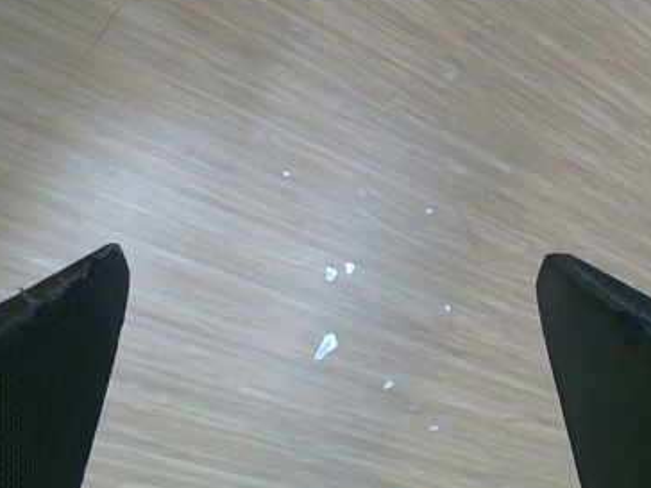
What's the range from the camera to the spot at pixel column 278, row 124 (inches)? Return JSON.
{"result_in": 13}
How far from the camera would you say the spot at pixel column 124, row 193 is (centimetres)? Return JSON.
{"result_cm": 32}
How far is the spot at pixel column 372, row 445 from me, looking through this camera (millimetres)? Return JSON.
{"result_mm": 411}
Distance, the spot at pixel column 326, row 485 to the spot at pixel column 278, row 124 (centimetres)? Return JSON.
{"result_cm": 21}
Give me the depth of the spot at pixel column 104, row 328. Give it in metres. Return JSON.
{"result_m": 0.14}
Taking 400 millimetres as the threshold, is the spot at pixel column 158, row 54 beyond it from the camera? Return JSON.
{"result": false}
